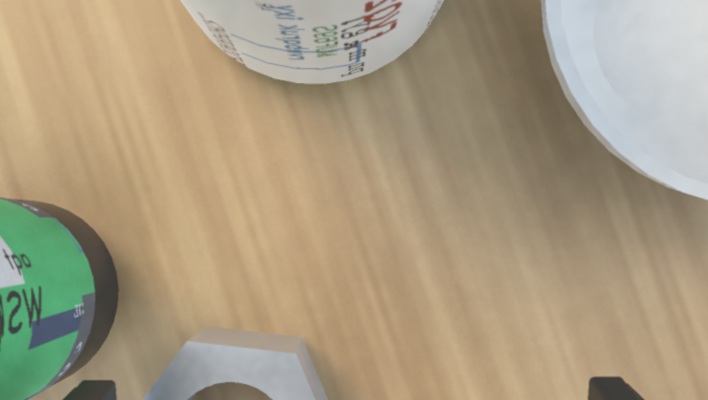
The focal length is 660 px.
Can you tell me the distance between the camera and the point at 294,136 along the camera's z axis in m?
0.158

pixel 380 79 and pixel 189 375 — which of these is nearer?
pixel 189 375

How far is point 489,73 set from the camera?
0.160 m

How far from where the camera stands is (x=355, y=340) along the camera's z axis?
6.16 inches

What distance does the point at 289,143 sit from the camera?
0.519ft

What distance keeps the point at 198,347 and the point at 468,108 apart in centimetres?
8.2

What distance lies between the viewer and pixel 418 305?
0.516 ft

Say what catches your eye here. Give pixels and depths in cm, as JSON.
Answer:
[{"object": "nut", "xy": [239, 362], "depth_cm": 13.6}, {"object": "bowl", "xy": [682, 64], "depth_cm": 15.7}]

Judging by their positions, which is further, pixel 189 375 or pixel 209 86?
pixel 209 86

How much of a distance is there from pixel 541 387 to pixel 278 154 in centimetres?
8.3

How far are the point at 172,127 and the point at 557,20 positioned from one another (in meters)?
0.089

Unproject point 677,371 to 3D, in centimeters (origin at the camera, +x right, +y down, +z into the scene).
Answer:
(7.8, 4.1, 15.8)

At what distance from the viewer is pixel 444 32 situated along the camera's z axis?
0.524 feet

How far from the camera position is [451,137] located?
6.25 inches

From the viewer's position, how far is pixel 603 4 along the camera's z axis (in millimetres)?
157

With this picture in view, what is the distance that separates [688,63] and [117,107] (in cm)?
13.6

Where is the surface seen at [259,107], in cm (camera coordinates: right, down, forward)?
(-2.3, -2.2, 15.8)
